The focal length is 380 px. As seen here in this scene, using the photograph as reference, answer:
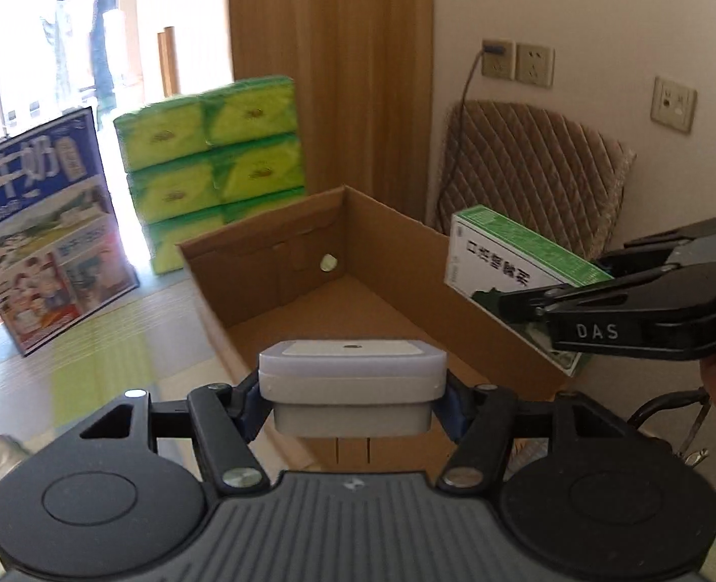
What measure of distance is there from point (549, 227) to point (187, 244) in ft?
2.09

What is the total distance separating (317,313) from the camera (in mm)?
457

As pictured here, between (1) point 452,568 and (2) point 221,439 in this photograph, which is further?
(2) point 221,439

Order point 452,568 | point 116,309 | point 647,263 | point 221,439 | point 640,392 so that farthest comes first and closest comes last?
point 640,392 → point 116,309 → point 647,263 → point 221,439 → point 452,568

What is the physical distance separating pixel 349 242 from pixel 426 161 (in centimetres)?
55.0

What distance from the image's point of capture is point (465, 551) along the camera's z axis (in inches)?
1.72

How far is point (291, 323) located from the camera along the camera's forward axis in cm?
44.1

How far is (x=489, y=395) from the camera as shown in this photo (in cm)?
9.6

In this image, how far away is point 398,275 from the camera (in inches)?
16.75

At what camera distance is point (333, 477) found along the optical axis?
61 mm

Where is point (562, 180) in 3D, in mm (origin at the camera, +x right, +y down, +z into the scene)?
(386, -205, 615)

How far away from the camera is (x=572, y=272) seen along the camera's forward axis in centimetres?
17.7

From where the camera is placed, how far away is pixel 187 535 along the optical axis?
4.4 centimetres

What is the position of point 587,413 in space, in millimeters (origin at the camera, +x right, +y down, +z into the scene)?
(59, 32, 80)

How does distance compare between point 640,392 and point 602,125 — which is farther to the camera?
point 640,392

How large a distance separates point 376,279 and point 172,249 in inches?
12.05

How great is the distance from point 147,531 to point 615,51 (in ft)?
2.62

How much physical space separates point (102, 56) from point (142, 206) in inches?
64.36

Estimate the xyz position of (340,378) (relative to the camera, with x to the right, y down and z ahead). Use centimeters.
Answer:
(-0.5, 2.6, 11.0)

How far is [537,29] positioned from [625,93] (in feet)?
0.71

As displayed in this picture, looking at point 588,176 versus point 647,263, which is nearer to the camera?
point 647,263

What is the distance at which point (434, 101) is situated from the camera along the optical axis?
82.9 centimetres

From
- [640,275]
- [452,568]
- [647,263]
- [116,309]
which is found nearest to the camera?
[452,568]
